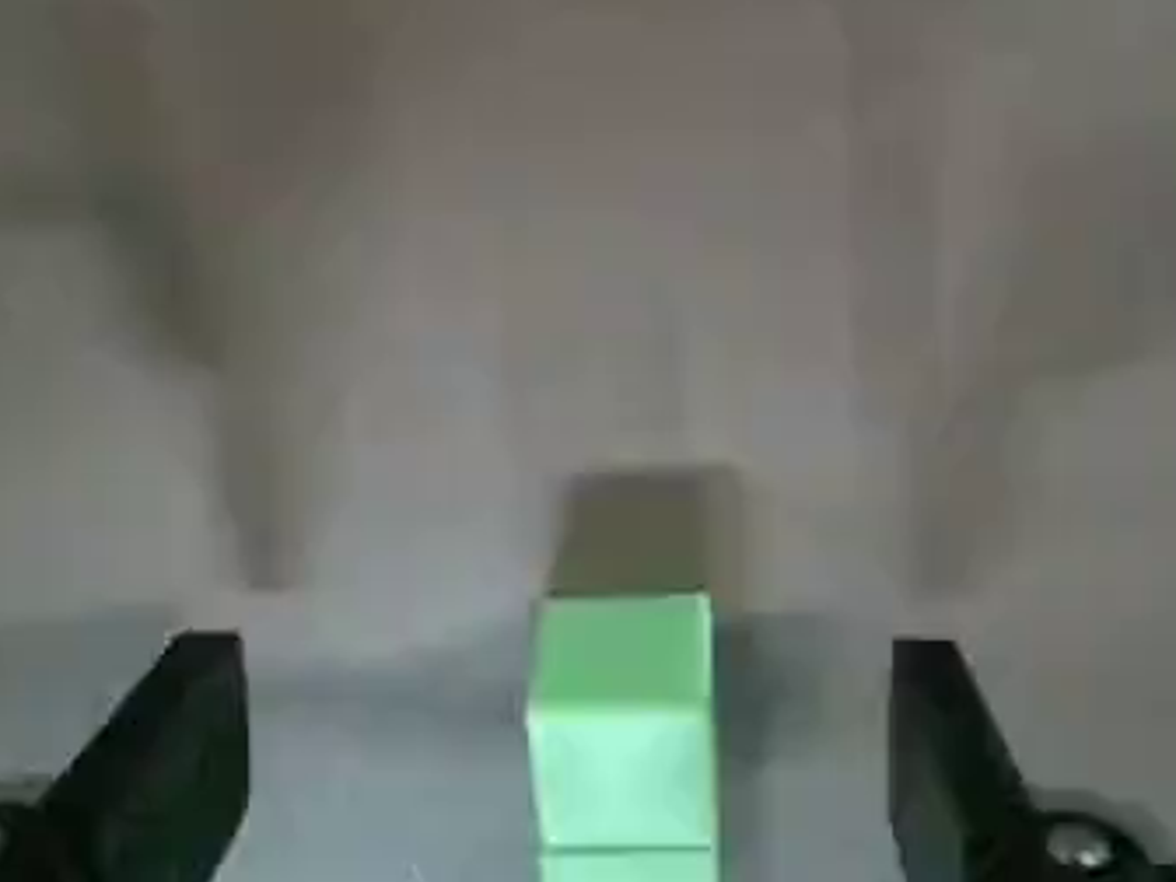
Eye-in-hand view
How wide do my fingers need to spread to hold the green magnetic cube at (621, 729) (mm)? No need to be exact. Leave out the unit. 19
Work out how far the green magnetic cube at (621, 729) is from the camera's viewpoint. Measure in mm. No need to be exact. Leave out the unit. 139
